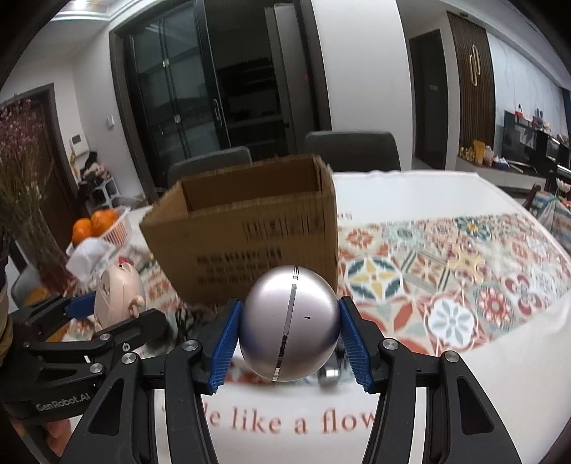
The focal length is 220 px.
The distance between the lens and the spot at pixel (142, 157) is 56.2 inches.
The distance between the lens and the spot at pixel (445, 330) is 8.2 inches.
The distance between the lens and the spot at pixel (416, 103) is 100.2 inches.
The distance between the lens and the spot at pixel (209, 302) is 11.7 inches.
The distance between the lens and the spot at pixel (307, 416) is 6.6 inches.
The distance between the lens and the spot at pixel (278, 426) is 6.4 inches.
